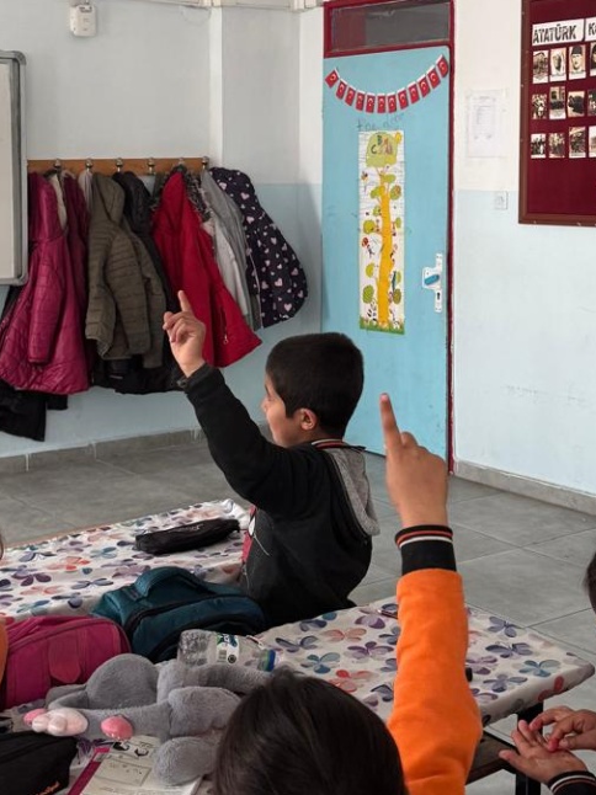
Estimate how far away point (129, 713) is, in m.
1.878
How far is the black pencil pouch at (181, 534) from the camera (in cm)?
286.7
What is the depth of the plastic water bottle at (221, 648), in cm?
207.6
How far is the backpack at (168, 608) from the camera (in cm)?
237.3
